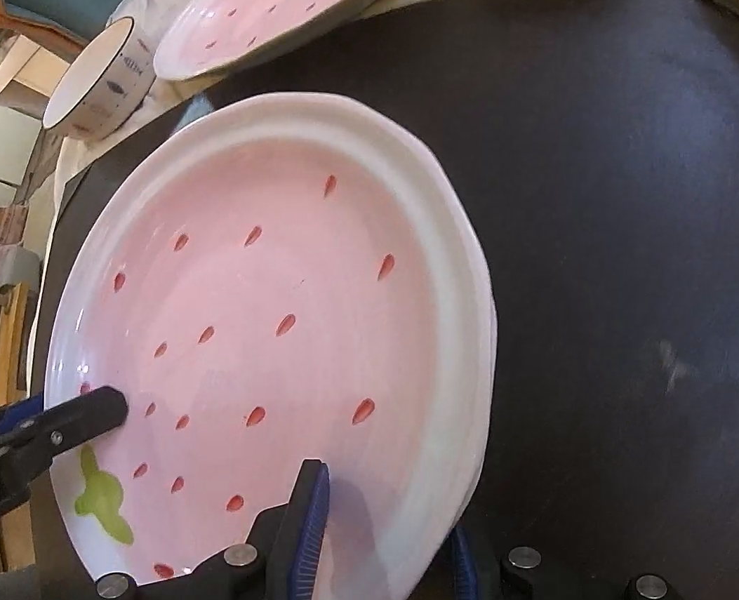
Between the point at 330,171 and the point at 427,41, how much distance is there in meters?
0.10

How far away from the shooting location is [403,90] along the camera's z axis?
0.17 metres

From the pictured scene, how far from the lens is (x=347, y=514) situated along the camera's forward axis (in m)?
0.11

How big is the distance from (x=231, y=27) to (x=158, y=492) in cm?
30.2

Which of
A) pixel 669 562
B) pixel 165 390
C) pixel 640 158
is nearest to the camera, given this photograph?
pixel 669 562

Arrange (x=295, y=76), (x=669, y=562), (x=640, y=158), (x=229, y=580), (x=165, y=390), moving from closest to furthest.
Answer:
(x=229, y=580) < (x=669, y=562) < (x=640, y=158) < (x=165, y=390) < (x=295, y=76)

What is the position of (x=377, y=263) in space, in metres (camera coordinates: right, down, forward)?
(0.002, -0.011, 0.125)

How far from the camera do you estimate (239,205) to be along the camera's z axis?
0.526ft

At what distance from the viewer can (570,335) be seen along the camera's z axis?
0.12 metres

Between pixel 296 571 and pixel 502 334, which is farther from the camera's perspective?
pixel 502 334

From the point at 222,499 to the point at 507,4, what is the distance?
24.8 cm

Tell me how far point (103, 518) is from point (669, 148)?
0.26 metres

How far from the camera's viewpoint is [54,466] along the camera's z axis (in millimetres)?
147

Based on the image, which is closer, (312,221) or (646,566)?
(646,566)

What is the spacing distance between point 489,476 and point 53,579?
0.31 m

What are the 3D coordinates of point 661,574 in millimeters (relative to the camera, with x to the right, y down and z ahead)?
(86, 76, 85)

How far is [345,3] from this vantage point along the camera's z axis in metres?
0.17

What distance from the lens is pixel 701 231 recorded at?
108 millimetres

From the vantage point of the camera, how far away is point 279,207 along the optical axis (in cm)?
15.1

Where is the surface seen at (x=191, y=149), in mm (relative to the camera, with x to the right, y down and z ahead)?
(-71, -63, 159)

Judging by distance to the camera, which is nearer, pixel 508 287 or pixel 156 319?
pixel 508 287

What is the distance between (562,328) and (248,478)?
114mm

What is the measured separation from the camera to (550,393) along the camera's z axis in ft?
0.38
